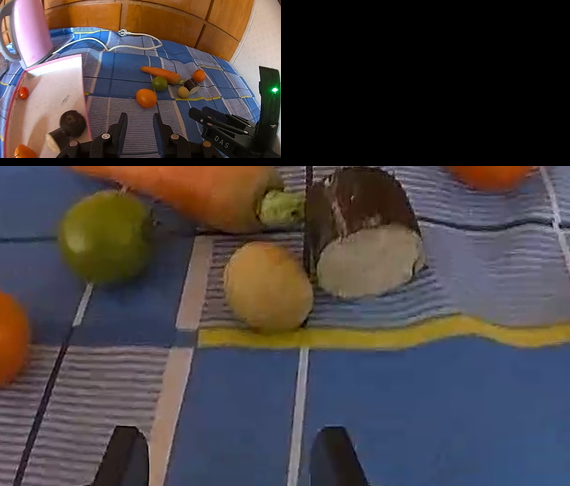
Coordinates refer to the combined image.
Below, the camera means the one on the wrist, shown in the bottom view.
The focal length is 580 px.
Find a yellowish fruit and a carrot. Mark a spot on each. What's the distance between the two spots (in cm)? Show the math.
Yellowish fruit: pixel (266, 286), depth ≈ 17.1 cm
Carrot: pixel (179, 178), depth ≈ 20.5 cm
Offset across the image ≈ 4.8 cm
Depth offset = 20.5 - 17.1 = 3.4 cm
Straight-line distance = √(offset across the image² + depth offset²) = √(4.8² + 3.4²) = 5.9 cm
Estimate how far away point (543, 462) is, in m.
0.133
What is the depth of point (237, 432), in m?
0.158
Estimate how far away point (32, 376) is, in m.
0.184
